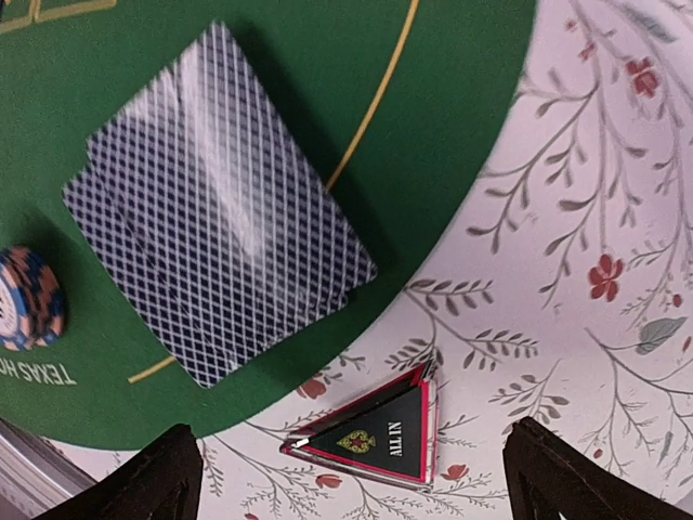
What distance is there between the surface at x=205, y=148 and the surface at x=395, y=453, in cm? 12.6 cm
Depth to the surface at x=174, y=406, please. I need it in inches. 5.1 in
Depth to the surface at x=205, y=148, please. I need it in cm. 9.8 cm
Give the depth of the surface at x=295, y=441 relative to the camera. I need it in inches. 5.1 in
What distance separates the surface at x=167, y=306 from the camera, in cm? 10.9 cm
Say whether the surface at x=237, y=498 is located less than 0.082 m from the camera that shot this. nope
